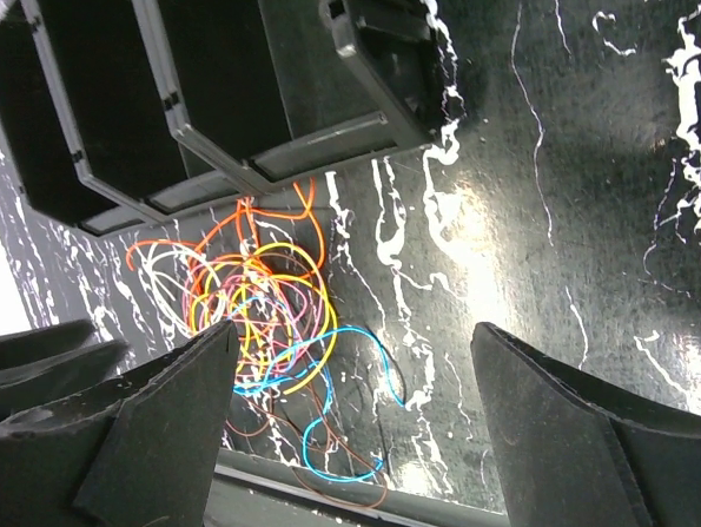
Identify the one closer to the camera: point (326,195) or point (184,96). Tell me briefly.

Point (184,96) is closest.

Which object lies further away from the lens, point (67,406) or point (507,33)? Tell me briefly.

Point (507,33) is further away.

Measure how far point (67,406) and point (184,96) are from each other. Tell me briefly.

I get 20.0 cm.

